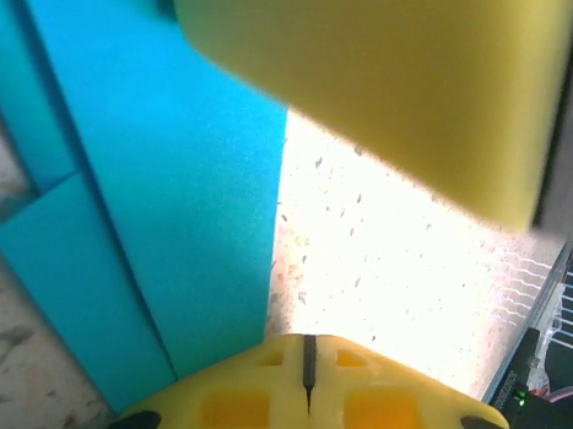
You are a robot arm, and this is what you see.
Does pixel (400, 376) appear deeper in the image than pixel (324, 264)?

no

Does pixel (312, 375) appear deeper in the image than pixel (34, 223)?

yes

Does pixel (243, 395) appear deeper in the image than pixel (457, 302)?

no

what is distance of pixel (290, 184) to the camera
(Unit: millimetres)

83

distance pixel (34, 223) and pixel (243, 395)
(Unit: millimetres)

38

I want to know how far pixel (457, 302) is from pixel (400, 376). (Unit: millimetres)

142

